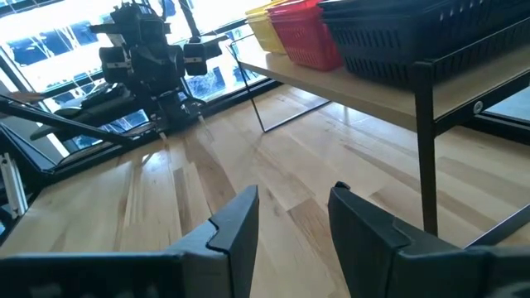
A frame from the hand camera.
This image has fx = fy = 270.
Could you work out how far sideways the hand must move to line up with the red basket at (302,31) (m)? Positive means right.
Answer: 0.023
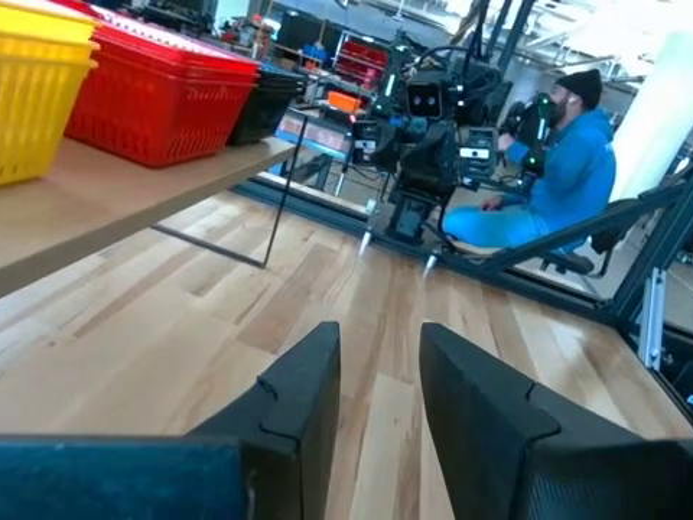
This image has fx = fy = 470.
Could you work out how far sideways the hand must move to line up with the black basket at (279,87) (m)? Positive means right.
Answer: -0.069
